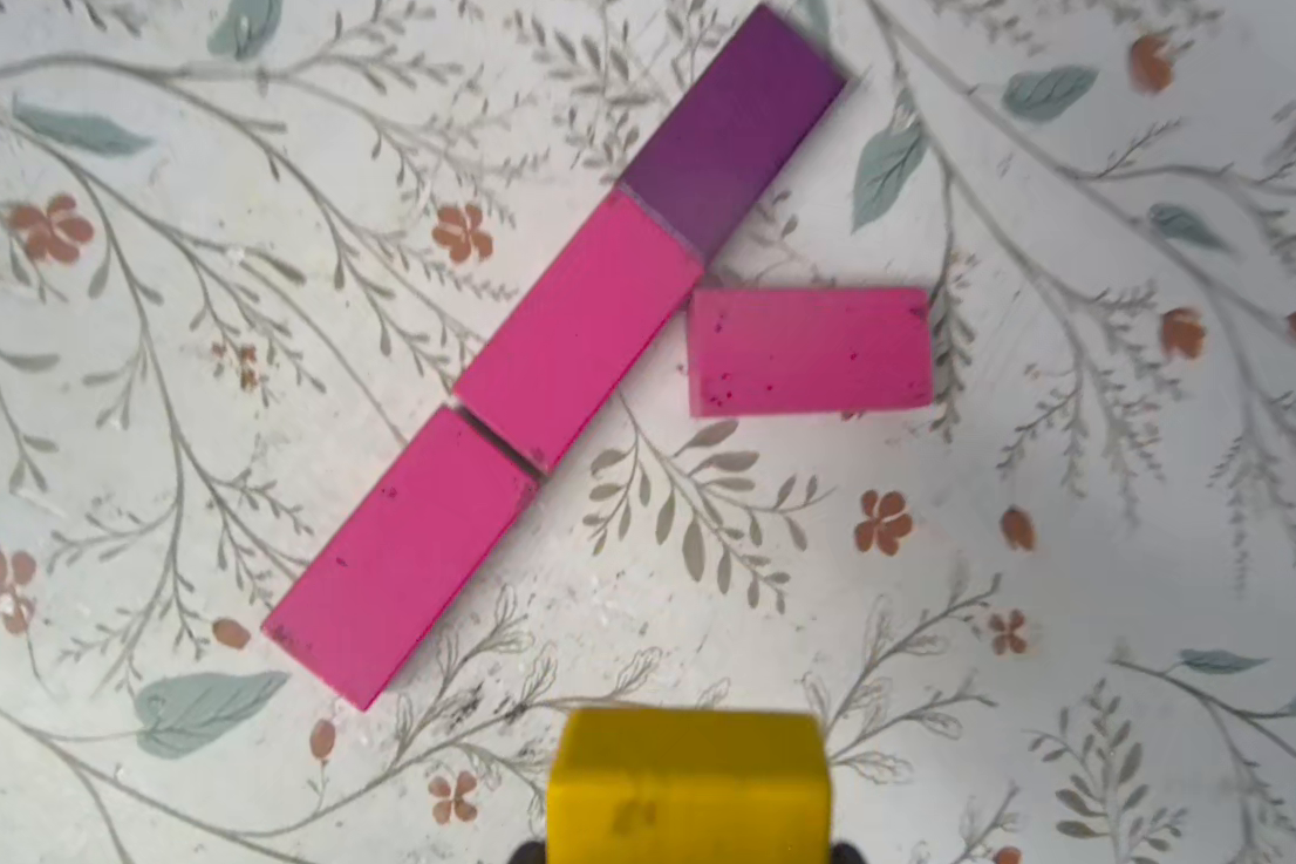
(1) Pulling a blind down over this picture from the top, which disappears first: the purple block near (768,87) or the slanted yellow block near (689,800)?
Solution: the purple block
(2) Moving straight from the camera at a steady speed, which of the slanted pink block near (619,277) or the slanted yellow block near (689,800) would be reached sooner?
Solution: the slanted yellow block
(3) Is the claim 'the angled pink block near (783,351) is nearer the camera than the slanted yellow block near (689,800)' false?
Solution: yes
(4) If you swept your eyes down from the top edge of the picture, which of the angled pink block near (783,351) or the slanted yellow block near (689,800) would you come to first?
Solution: the angled pink block
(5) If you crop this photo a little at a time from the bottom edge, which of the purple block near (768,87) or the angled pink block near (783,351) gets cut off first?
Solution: the angled pink block
